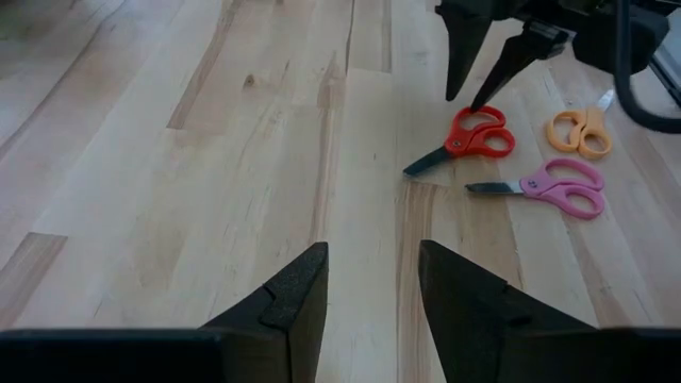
<question>If I'm looking through this camera, how far away is the pink scissors at pixel 548,183? Give it in metres.</question>
<answer>0.266 m.</answer>
<question>Check whether the distance from the camera to the orange scissors at pixel 581,130 is below 0.5 m. Reply YES or NO.</question>
<answer>YES.</answer>
<question>depth from camera for the spot at 338,168
Give it in metres.</question>
<answer>0.255 m.</answer>
